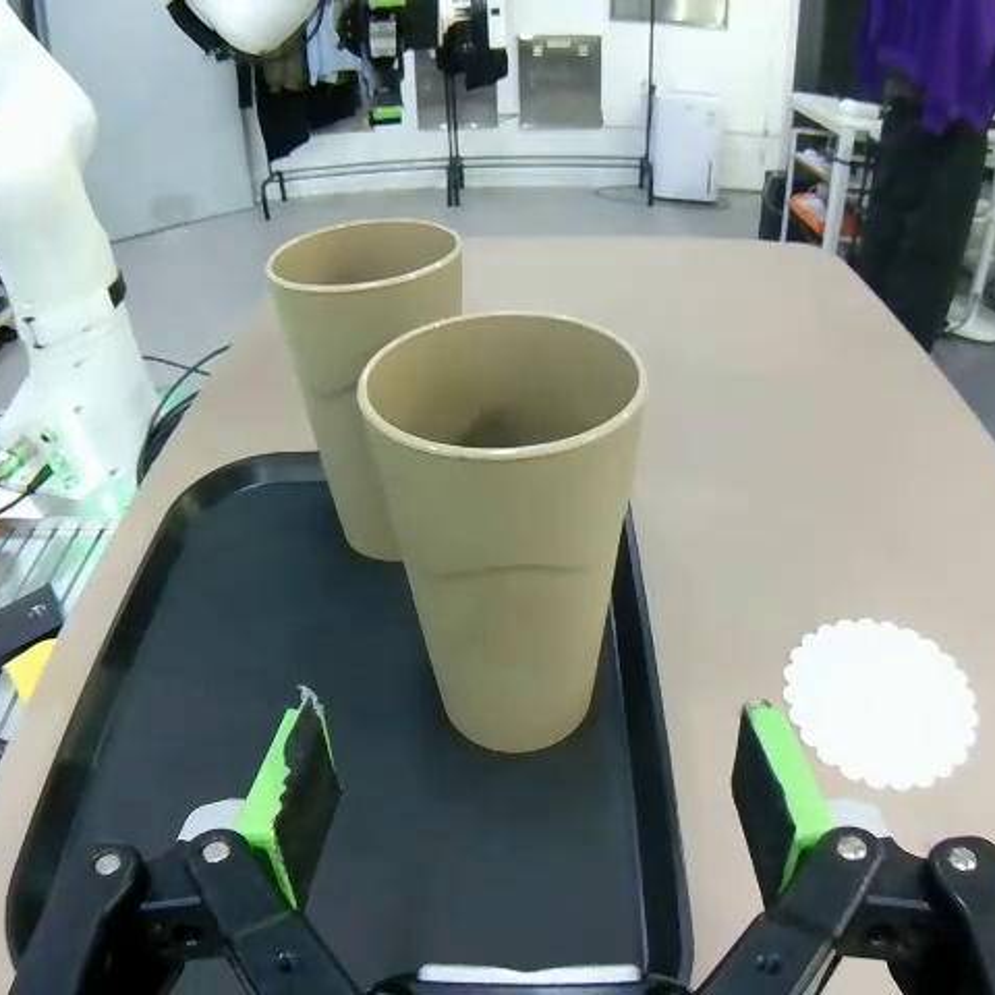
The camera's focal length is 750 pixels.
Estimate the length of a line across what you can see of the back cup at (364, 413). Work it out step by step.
True size ≈ 16.7 cm
Opposite edges: (364, 222), (364, 554)
Size in the image = 554 - 222 = 332 px
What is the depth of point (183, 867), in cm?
9.2
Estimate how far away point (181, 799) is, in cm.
27.8
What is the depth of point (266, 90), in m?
3.11
